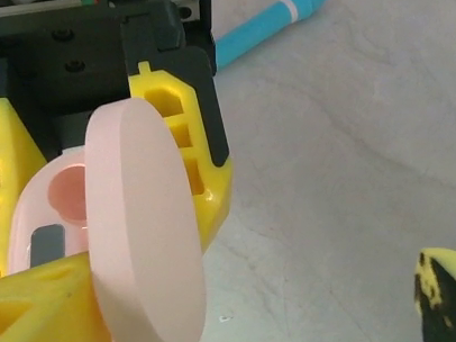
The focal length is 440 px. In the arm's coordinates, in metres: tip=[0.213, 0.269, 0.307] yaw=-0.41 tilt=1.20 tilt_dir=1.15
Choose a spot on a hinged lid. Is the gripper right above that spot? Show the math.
Hinged lid: pixel (147, 228)
Going straight down, the gripper lands: below the picture
Gap right in the picture ≈ -0.022 m
Gap up in the picture ≈ 0.001 m
Picture right, in the arm's axes = (cos(yaw), sin(yaw)) = (cos(-0.41), sin(-0.41)) = (0.917, -0.399)
Picture up, in the arm's axes = (-sin(yaw), cos(yaw)) = (0.399, 0.917)
Move = gap right × picture right + gap up × picture up = -0.022 × (0.917, -0.399) + 0.001 × (0.399, 0.917) = (-0.020, 0.010) m
Goal = tip + move = (0.213, 0.269) + (-0.020, 0.010) = (0.193, 0.279) m
Distance to move = √((-0.020)² + 0.010²) = 0.022 m
Lined up (within 0.02 m)? 0.022 ≥ 0.02, so no
